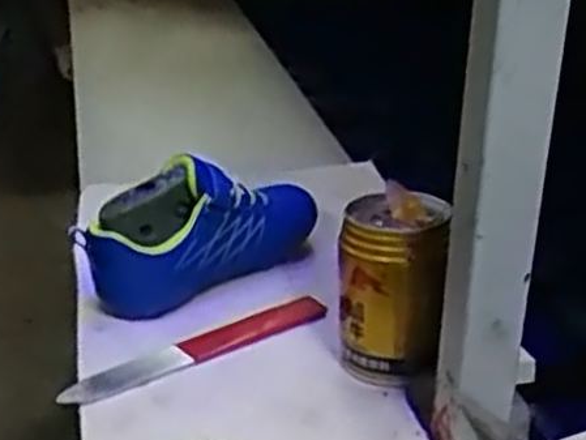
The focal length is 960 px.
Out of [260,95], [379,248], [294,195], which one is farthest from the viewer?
[260,95]

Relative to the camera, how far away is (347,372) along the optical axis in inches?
20.88

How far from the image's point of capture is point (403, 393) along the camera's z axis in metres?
0.511

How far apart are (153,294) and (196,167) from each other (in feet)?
0.264

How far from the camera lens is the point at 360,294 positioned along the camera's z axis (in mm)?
504

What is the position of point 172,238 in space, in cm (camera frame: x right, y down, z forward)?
(-7.0, 1.1, 58.0)

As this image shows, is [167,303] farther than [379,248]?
Yes

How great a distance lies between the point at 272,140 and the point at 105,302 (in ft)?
1.432

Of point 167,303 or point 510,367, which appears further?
point 167,303

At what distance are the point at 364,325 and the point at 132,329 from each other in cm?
15.2

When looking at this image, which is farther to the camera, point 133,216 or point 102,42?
point 102,42

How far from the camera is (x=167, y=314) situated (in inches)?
23.18

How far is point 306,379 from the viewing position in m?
0.524

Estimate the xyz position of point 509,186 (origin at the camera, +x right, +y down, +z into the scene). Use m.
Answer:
(0.093, -0.015, 0.409)

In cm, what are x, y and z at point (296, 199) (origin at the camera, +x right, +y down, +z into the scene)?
(0.3, -1.4, 67.0)

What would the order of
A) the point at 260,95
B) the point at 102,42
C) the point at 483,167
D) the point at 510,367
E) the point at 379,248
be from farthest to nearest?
the point at 102,42 → the point at 260,95 → the point at 379,248 → the point at 510,367 → the point at 483,167

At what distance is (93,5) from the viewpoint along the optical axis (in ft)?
4.626

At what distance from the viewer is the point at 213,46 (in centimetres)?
120.8

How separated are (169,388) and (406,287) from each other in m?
0.139

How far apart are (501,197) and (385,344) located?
133mm

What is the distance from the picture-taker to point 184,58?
47.69 inches

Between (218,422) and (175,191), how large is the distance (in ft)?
0.524

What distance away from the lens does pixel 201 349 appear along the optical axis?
1.803 feet
